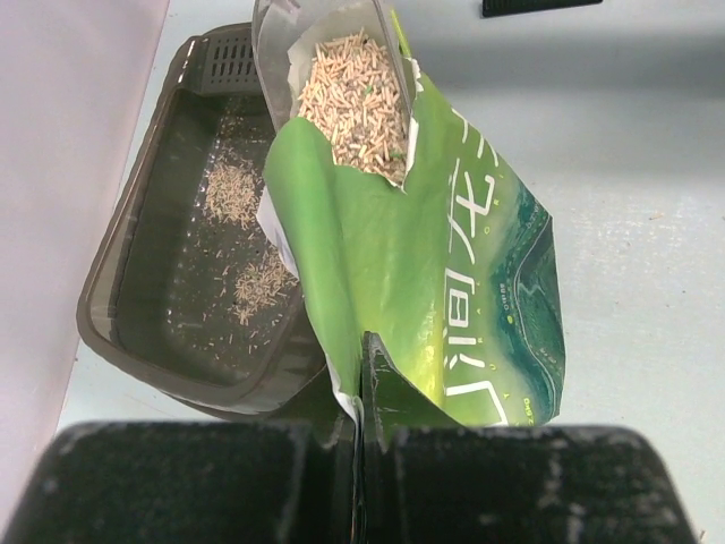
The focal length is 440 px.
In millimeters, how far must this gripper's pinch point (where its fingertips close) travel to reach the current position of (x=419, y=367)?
29

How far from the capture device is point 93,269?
1.299 ft

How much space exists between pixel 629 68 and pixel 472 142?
24.4 centimetres

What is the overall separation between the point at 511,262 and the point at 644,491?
0.231 metres

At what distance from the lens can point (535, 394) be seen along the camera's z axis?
23.1 cm

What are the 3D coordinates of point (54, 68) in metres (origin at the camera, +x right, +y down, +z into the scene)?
(-0.339, -0.225, 0.477)

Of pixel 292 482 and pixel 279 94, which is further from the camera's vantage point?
pixel 279 94

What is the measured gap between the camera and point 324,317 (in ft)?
0.368

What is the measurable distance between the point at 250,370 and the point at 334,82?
13.08 inches

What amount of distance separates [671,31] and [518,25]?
4.74 inches

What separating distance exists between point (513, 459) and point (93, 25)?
649 mm

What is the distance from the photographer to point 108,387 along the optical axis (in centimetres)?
51.3

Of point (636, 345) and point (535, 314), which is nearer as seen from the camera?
point (535, 314)

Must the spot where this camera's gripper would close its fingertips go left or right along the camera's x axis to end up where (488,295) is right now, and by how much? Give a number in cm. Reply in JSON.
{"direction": "right", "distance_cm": 6.5}

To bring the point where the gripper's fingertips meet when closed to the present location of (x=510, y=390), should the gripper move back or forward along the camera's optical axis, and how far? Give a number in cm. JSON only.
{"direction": "forward", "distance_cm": 6.6}

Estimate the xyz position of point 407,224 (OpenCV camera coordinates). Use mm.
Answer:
(15, -19, 165)

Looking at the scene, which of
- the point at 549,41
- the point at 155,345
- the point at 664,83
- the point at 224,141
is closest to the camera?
the point at 664,83

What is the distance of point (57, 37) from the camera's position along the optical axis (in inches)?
18.67

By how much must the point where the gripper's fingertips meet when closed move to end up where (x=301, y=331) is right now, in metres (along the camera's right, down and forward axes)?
(-0.046, 0.023, 0.176)

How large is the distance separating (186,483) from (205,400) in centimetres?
32.5

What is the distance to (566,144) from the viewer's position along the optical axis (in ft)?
1.208

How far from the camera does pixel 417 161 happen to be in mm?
171

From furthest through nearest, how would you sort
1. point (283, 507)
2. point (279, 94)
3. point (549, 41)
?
1. point (549, 41)
2. point (279, 94)
3. point (283, 507)

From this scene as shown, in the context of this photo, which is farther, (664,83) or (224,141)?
(224,141)

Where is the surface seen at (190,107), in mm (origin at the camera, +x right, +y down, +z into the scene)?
(-178, -171, 446)

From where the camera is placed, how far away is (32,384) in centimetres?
51.3

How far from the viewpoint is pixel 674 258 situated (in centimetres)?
32.8
